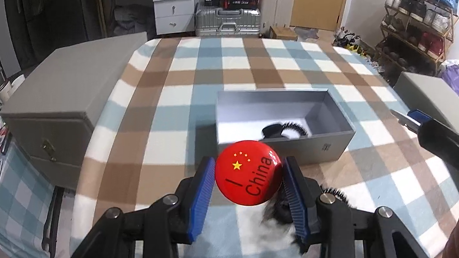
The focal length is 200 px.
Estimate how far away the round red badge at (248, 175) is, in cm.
12.6
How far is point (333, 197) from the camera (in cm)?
7.7
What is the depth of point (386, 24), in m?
1.277
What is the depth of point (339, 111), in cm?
27.7
